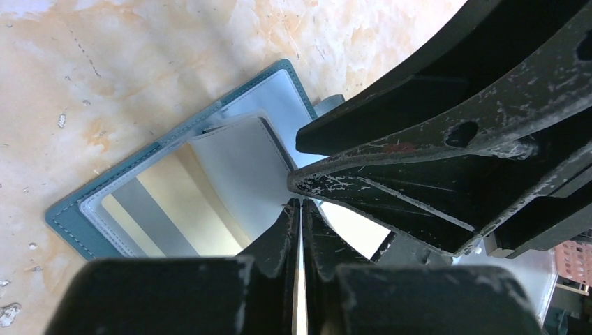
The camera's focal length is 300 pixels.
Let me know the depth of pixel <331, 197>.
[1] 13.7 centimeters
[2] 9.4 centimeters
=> 1
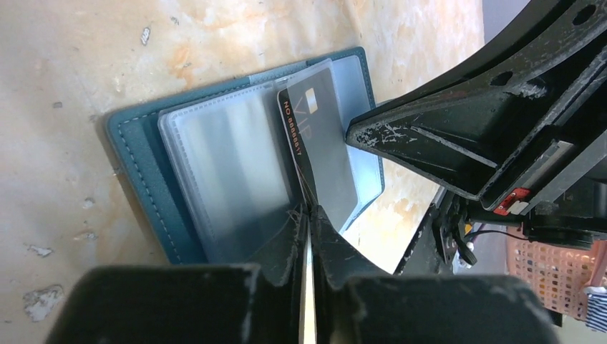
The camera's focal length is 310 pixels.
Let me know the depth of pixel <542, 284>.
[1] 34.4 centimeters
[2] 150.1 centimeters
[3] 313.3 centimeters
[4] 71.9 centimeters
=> 4
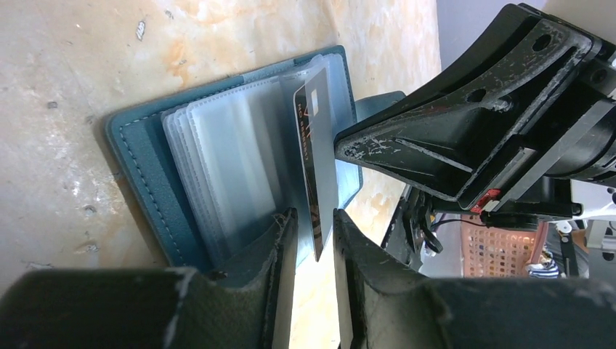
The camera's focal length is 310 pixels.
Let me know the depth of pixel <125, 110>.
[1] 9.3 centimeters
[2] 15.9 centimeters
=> 1
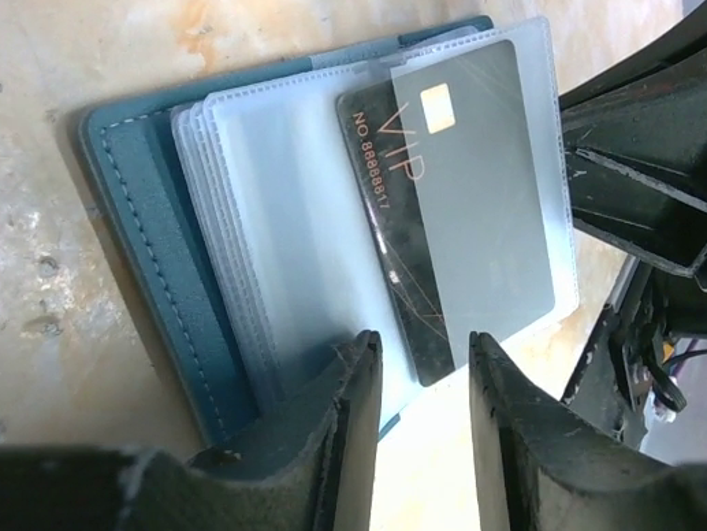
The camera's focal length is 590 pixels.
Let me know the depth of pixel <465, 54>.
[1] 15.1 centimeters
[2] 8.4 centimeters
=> 1
